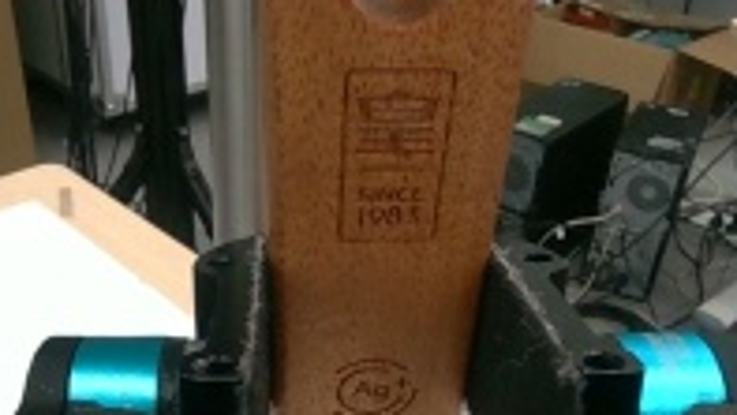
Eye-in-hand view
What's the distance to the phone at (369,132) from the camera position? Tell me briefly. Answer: I don't see a phone.
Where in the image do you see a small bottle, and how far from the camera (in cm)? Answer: This image doesn't seem to have a small bottle in it.
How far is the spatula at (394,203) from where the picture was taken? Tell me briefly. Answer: From where the picture was taken, the spatula at (394,203) is about 8.8 centimetres away.
